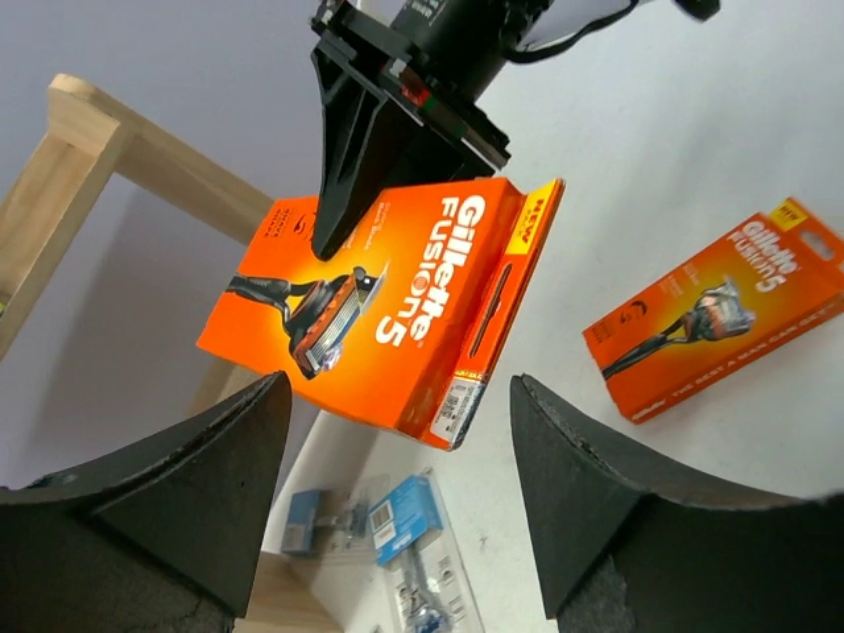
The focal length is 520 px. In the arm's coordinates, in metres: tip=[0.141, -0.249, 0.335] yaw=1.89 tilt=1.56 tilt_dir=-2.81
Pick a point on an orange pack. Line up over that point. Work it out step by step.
Orange pack: pixel (385, 332)
Where the gripper would land: (456, 411)
Offset right in the image ≈ -0.025 m
Offset up in the image ≈ 0.039 m
Image right, in the arm's axes = (cos(yaw), sin(yaw)) = (cos(1.89), sin(1.89)) = (-0.314, 0.949)
Image up, in the arm's axes = (-sin(yaw), cos(yaw)) = (-0.949, -0.314)
Move = offset right × image right + offset up × image up = -0.025 × (-0.314, 0.949) + 0.039 × (-0.949, -0.314) = (-0.029, -0.036) m
Target = tip + move = (0.141, -0.249) + (-0.029, -0.036) = (0.112, -0.285) m
Length of the move = √((-0.029)² + (-0.036)²) = 0.046 m
Already lined up (within 0.02 m)? 0.046 ≥ 0.02, so no
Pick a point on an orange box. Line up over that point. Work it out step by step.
Orange box: pixel (762, 284)
Where the gripper would land: (456, 411)
Offset right in the image ≈ 0.073 m
Offset up in the image ≈ 0.190 m
Image right, in the arm's axes = (cos(yaw), sin(yaw)) = (cos(1.89), sin(1.89)) = (-0.314, 0.949)
Image up, in the arm's axes = (-sin(yaw), cos(yaw)) = (-0.949, -0.314)
Move = offset right × image right + offset up × image up = 0.073 × (-0.314, 0.949) + 0.190 × (-0.949, -0.314) = (-0.203, 0.010) m
Target = tip + move = (0.141, -0.249) + (-0.203, 0.010) = (-0.062, -0.239) m
Length of the move = √((-0.203)² + 0.010²) = 0.203 m
Already lined up (within 0.02 m)? 0.203 ≥ 0.02, so no
